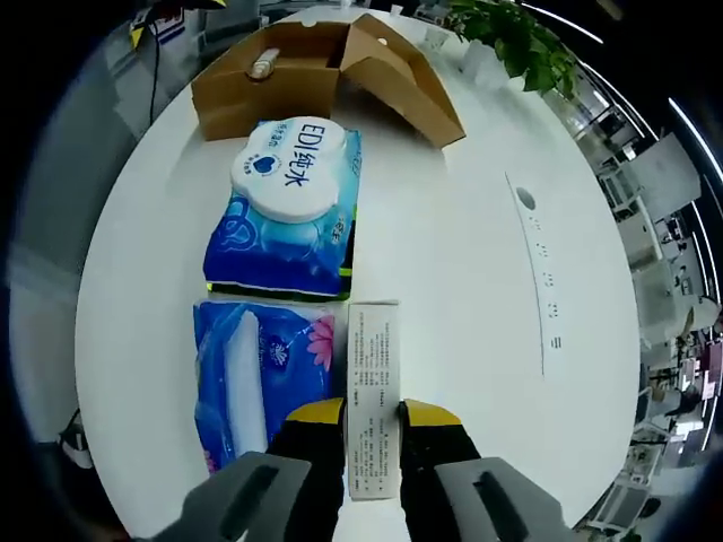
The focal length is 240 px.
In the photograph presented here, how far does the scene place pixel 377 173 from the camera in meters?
0.228

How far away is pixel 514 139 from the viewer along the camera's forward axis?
0.347m

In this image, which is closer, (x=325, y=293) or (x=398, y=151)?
(x=325, y=293)

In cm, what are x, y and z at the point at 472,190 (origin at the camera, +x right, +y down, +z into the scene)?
(12.1, -12.4, 25.9)

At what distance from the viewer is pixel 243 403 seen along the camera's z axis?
3.78 inches

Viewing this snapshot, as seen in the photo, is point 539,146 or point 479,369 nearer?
point 479,369

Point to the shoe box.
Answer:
(318,68)

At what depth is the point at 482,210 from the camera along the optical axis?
9.99 inches

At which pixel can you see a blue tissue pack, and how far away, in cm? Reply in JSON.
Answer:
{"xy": [254, 378], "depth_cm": 10.3}

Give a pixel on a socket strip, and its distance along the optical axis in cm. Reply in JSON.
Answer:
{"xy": [542, 260], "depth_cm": 26.6}

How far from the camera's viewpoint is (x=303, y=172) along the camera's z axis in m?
0.130

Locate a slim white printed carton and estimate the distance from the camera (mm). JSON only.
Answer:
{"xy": [373, 373], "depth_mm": 119}

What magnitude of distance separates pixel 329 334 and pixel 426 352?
0.093 meters

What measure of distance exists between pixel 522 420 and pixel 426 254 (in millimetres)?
216

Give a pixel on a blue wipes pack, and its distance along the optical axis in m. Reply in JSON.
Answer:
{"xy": [288, 203], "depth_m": 0.120}

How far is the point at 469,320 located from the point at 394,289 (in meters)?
0.079

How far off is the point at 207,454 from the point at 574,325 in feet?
1.424

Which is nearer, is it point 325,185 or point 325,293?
point 325,185

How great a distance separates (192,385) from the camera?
0.452 feet

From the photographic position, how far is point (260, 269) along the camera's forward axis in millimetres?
134

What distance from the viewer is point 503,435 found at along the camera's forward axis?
192 millimetres

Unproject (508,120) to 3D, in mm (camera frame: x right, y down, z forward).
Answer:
(305, -388, 375)
